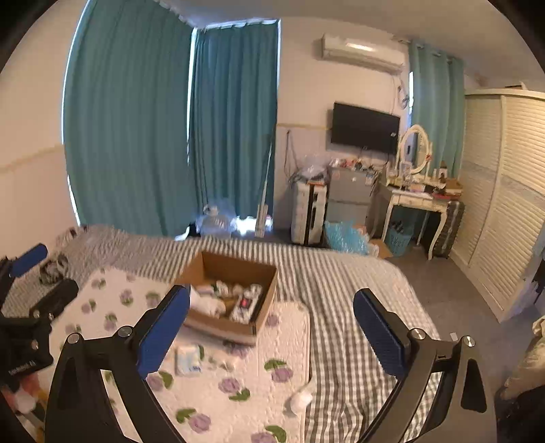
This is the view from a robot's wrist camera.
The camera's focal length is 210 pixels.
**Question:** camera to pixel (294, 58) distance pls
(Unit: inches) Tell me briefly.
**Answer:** Along the camera's viewing axis, pixel (294, 58) is 63.8 inches out.

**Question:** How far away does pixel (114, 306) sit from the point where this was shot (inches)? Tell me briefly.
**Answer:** From the lens, pixel (114, 306) is about 18.9 inches away.

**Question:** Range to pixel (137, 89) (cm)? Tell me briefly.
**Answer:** Pixel (137, 89) appears at a camera distance of 105.3 centimeters.

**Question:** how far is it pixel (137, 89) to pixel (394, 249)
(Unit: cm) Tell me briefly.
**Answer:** Measured in 3D, the distance from pixel (137, 89) to pixel (394, 249) is 264.2 centimeters.

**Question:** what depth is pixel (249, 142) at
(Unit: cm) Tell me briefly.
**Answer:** Seen from the camera, pixel (249, 142) lies at a depth of 211.4 centimeters.

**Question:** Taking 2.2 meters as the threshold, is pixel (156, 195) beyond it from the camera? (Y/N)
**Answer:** N

